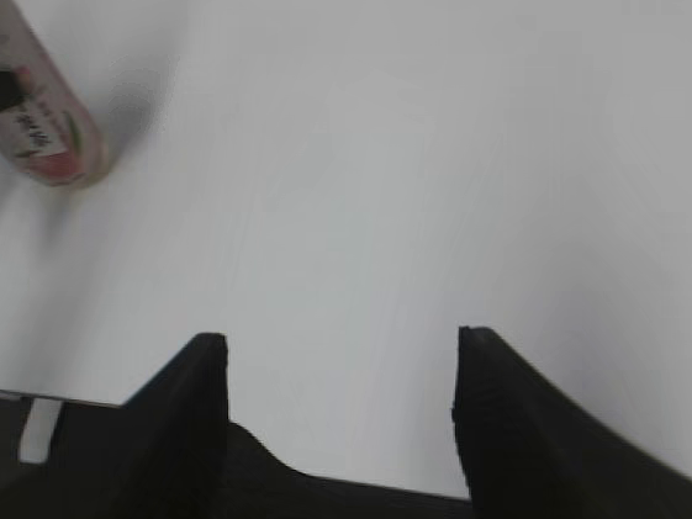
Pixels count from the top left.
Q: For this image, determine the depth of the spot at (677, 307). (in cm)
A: 35.0
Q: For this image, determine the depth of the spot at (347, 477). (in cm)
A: 34.1
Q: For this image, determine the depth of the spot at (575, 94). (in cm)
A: 42.4
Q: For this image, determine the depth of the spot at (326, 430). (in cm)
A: 35.3
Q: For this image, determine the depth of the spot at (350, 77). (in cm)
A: 46.4
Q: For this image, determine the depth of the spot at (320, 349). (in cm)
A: 37.4
